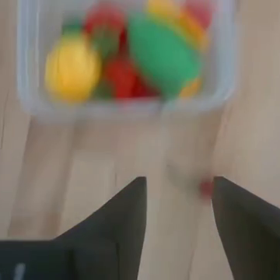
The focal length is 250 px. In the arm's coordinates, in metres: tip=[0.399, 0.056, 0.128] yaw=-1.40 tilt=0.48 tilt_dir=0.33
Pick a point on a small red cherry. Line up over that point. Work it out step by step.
Small red cherry: pixel (205, 187)
Going straight down, the gripper lands at: (181, 176)
Offset right in the image ≈ 0.022 m
Offset up in the image ≈ -0.011 m
Image right, in the arm's axes = (cos(yaw), sin(yaw)) = (cos(-1.40), sin(-1.40)) = (0.170, -0.985)
Image up, in the arm's axes = (-sin(yaw), cos(yaw)) = (0.985, 0.170)
Move = offset right · image right + offset up · image up = 0.022 · (0.170, -0.985) + (-0.011) · (0.985, 0.170) = (-0.007, -0.024) m
New position = tip + move = (0.399, 0.056) + (-0.007, -0.024) = (0.392, 0.032) m
Distance to move = √((-0.007)² + (-0.024)²) = 0.025 m
Lined up before moving (within 0.02 m)? 0.025 ≥ 0.02, so no
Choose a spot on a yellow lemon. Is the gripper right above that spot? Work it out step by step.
Yellow lemon: pixel (71, 67)
Going straight down, the gripper lands at: (181, 176)
Offset right in the image ≈ -0.087 m
Offset up in the image ≈ 0.086 m
Image right, in the arm's axes = (cos(yaw), sin(yaw)) = (cos(-1.40), sin(-1.40)) = (0.170, -0.985)
Image up, in the arm's axes = (-sin(yaw), cos(yaw)) = (0.985, 0.170)
Move = offset right · image right + offset up · image up = -0.087 · (0.170, -0.985) + 0.086 · (0.985, 0.170) = (0.070, 0.100) m
New position = tip + move = (0.399, 0.056) + (0.070, 0.100) = (0.469, 0.156) m
Distance to move = √(0.070² + 0.100²) = 0.122 m
Lined up (within 0.02 m)? 0.122 ≥ 0.02, so no
